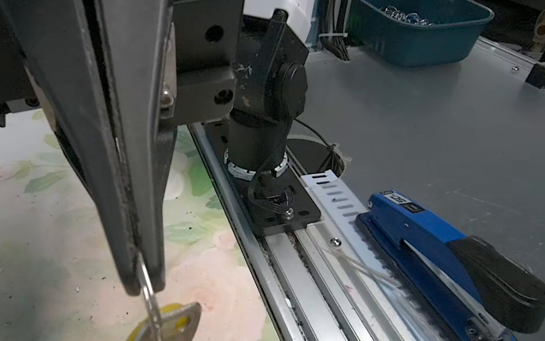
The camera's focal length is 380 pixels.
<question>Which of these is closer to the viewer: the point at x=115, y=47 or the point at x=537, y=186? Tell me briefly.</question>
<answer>The point at x=115, y=47 is nearer.</answer>
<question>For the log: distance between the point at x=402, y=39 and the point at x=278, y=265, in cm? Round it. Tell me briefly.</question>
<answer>47 centimeters</answer>
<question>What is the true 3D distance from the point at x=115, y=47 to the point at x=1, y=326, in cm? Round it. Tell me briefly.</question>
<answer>Close to 28 centimeters.</answer>
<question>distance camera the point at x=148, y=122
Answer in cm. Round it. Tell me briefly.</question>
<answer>I'd estimate 9 centimeters.</answer>
